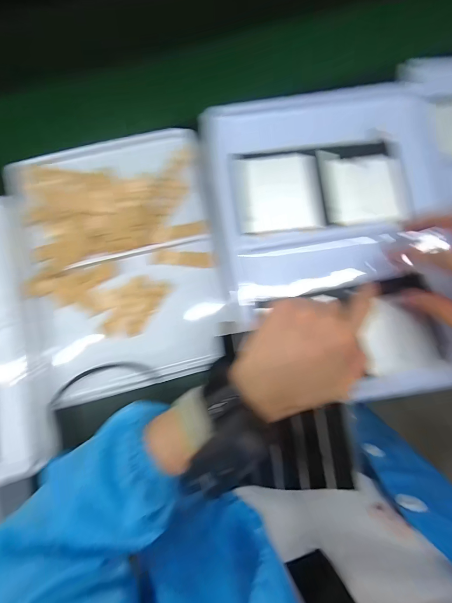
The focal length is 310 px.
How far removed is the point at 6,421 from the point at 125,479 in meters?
0.190

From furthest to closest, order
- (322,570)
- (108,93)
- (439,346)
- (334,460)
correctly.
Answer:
(108,93) → (439,346) → (334,460) → (322,570)

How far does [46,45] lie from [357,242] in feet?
2.480

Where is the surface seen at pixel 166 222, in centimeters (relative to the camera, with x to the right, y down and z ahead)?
(-8.0, -10.6, 40.5)

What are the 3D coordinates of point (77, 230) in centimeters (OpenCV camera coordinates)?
(-19.5, -9.3, 39.6)

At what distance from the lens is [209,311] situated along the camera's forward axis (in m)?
0.384

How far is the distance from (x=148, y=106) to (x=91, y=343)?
0.592 metres

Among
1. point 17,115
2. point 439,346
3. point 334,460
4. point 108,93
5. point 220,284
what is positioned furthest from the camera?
point 108,93

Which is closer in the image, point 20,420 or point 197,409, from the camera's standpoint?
point 197,409

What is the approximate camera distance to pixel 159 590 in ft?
0.791

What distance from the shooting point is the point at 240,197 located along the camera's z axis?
347 mm

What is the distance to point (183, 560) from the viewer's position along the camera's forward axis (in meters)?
0.257

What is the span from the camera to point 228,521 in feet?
0.902

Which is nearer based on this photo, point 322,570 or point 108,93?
point 322,570

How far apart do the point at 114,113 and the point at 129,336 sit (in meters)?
0.584

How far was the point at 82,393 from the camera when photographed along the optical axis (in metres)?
0.364

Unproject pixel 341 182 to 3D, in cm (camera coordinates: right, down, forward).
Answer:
(12.4, -12.8, 32.7)

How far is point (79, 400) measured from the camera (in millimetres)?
362

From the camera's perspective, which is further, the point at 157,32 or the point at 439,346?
the point at 157,32

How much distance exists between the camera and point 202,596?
8.58 inches

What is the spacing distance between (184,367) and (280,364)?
16.6 centimetres

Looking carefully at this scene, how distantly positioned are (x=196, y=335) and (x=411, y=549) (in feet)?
0.877

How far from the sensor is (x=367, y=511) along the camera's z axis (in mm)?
274
